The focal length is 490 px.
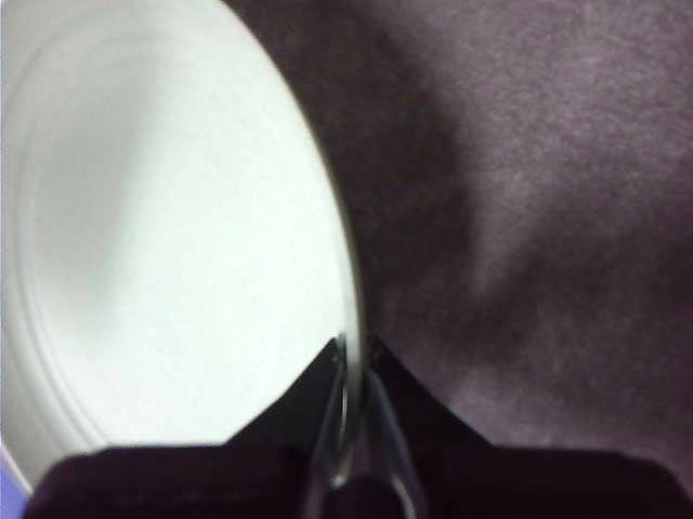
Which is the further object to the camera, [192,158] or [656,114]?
[192,158]

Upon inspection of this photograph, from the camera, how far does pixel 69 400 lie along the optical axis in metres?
0.192

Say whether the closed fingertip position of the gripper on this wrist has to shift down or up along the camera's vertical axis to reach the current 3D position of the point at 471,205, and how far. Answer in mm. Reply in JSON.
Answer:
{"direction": "up", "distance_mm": 40}

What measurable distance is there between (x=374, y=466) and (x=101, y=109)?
0.144m

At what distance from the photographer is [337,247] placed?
0.393 ft

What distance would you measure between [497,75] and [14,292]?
0.199m

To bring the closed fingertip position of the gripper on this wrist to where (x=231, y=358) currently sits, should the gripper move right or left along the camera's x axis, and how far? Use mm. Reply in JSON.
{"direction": "left", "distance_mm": 40}

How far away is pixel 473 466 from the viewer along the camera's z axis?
0.185 ft

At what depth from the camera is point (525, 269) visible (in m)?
0.123

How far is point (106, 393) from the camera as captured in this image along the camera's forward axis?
0.184 m

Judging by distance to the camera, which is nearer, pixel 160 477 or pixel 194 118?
pixel 160 477

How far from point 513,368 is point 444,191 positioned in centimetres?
4.9

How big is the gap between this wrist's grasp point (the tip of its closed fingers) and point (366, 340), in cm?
1.5

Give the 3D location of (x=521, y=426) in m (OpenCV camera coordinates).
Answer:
(0.043, 0.044, 0.127)

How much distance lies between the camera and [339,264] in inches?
4.70

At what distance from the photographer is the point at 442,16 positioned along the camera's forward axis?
0.415ft

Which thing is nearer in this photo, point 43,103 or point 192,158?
point 192,158

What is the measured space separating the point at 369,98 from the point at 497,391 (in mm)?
87

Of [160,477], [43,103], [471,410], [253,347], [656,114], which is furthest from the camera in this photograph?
[43,103]

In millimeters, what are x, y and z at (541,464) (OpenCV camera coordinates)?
(22, 24, 57)

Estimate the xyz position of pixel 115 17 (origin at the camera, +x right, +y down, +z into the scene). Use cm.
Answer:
(-7.5, -7.6, 15.4)

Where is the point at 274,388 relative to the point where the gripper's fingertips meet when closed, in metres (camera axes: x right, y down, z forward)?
(-0.025, 0.014, 0.016)

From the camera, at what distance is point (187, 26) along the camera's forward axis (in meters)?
0.141

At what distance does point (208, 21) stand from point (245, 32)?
0.014m

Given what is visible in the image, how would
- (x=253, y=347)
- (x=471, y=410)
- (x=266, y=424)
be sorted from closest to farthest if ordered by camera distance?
(x=266, y=424), (x=471, y=410), (x=253, y=347)

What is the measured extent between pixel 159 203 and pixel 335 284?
0.070 m

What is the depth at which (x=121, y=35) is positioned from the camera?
15.5 centimetres
